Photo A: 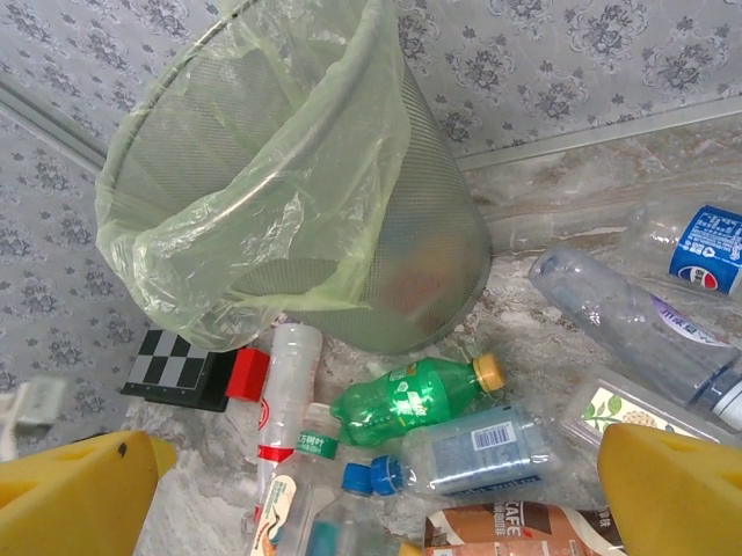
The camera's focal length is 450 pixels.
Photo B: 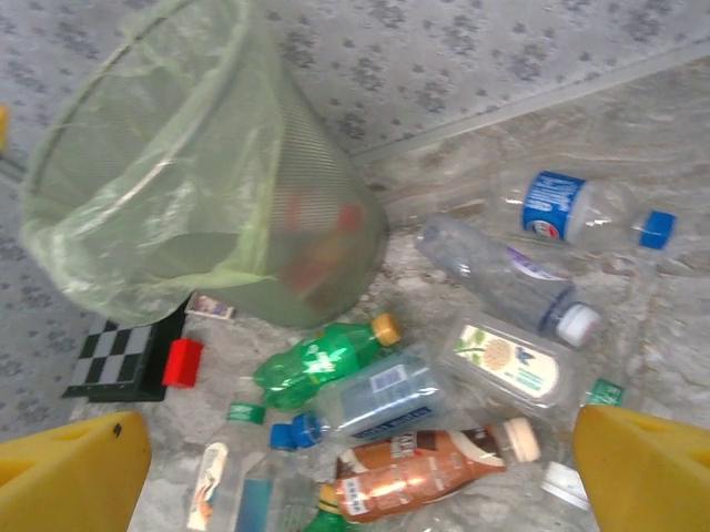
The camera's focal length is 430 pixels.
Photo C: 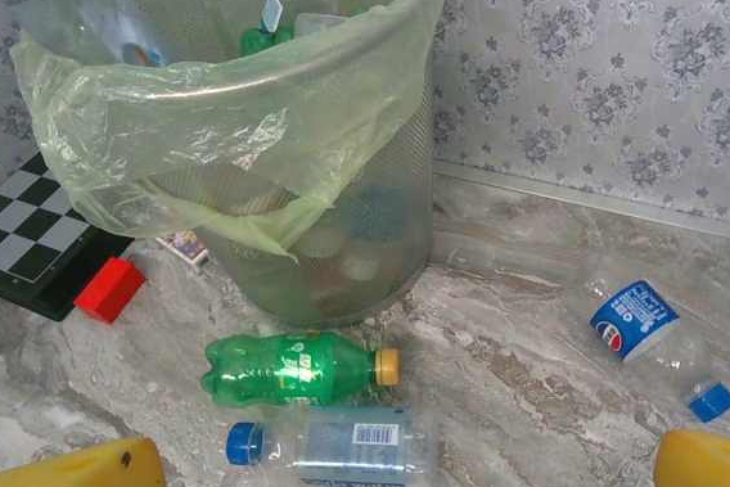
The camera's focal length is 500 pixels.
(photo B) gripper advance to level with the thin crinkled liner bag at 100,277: 197 millimetres
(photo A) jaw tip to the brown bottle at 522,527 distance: 270 millimetres
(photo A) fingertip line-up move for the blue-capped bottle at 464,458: right 70 millimetres and down 199 millimetres
